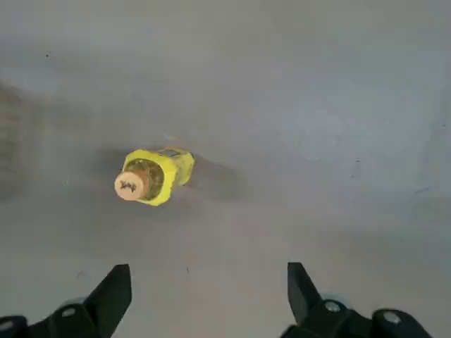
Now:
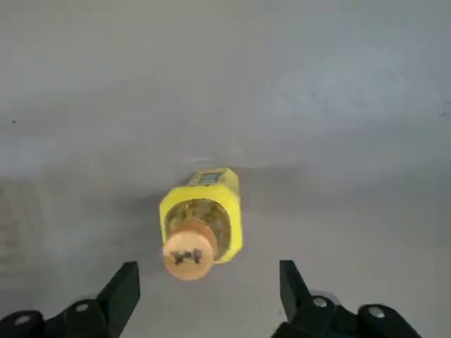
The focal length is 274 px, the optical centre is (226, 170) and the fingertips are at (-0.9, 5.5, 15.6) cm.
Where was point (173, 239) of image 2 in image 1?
[125, 174]
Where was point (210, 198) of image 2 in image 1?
[158, 163]
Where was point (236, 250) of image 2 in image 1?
[161, 201]
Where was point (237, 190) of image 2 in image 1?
[187, 170]
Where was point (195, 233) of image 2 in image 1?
[138, 176]
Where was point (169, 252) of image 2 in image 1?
[119, 180]
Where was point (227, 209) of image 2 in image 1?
[165, 174]
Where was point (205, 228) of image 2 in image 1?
[145, 177]
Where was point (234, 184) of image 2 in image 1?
[185, 164]
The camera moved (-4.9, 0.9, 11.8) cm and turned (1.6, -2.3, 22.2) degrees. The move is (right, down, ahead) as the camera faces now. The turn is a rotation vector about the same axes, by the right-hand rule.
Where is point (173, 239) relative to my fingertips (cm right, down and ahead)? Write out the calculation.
Match in image 1: (125, 174)
Lens distortion: small
With the camera's turn undone = (125, 174) rotated by (-1.6, 2.3, -22.2) degrees = (147, 217)
Disparity in x = 147 - 173 = -26 px
Pixels from centre = 147 - 226 = -79 px
Depth = (focal length * move right - pixels from centre * move ahead) / disparity = (274 * (-4.9) - (-79) * 11.8) / (-26) = (-1342.6 - (-932.2)) / (-26) = -410.4 / (-26) = 15.8 cm
Right of the camera = (x - centre x) * depth / focal length = (173 - 226) * 15.8 / 274 = -3.1 cm
Down from the camera = (y - centre y) * depth / focal length = (239 - 170) * 15.8 / 274 = 4.0 cm
From the fingertips = (right, down, depth) - fingertips = (-3.1, 4.0, 15.8) - (-0.9, 5.5, 15.6) = (-2.2, -1.5, 0.2) cm
Between the fingers? maybe
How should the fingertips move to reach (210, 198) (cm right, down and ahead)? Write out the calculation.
Match in image 1: (158, 163)
Lens distortion: small
With the camera's turn undone = (158, 163) rotated by (-1.6, 2.3, -22.2) degrees = (173, 194)
Disparity in x = 173 - 210 = -37 px
Pixels from centre = 173 - 226 = -53 px
Depth = (focal length * move right - pixels from centre * move ahead) / disparity = (274 * (-4.9) - (-53) * 11.8) / (-37) = (-1342.6 - (-625.4)) / (-37) = -717.2 / (-37) = 19.4 cm
Right of the camera = (x - centre x) * depth / focal length = (210 - 226) * 19.4 / 274 = -1.1 cm
Down from the camera = (y - centre y) * depth / focal length = (198 - 170) * 19.4 / 274 = 2.0 cm
From the fingertips = (right, down, depth) - fingertips = (-1.1, 2.0, 19.4) - (-0.9, 5.5, 15.6) = (-0.2, -3.5, 3.8) cm
Between the fingers? no
